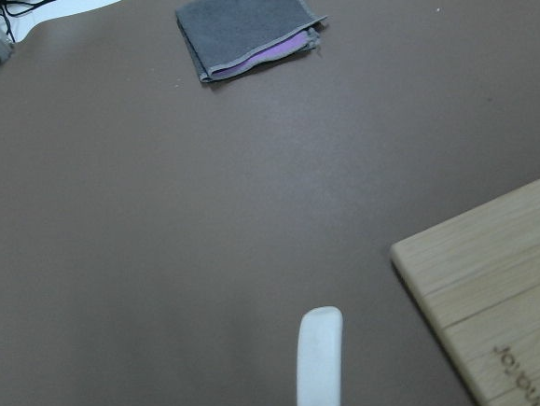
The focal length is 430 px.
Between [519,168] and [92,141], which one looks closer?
[519,168]

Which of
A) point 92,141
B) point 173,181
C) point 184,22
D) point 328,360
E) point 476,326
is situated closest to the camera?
point 328,360

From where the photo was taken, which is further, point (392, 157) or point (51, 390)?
point (392, 157)

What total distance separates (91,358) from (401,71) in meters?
0.346

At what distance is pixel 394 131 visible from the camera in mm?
359

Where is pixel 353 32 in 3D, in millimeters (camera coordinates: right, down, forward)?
(82, -169, 426)

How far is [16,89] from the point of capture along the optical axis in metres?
0.473

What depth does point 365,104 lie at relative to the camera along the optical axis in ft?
1.242

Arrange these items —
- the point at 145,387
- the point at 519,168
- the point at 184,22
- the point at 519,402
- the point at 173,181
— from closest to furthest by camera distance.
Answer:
the point at 519,402, the point at 145,387, the point at 519,168, the point at 173,181, the point at 184,22

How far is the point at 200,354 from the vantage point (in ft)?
0.971

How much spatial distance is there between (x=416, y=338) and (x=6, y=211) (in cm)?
35.8

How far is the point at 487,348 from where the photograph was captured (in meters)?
0.248

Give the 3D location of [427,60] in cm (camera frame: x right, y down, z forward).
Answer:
(14.4, -13.0, 39.1)

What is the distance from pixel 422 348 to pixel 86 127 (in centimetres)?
35.7

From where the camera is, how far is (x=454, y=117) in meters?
0.355

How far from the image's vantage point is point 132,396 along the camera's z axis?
0.290 m

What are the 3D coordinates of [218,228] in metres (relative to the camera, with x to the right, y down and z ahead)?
(-0.041, 0.020, 0.342)

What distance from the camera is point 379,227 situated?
12.52 inches

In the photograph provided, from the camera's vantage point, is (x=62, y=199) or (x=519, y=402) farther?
(x=62, y=199)

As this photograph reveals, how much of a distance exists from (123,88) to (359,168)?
10.11 inches

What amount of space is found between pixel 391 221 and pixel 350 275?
0.052 meters

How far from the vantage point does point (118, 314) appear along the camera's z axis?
32.1 cm
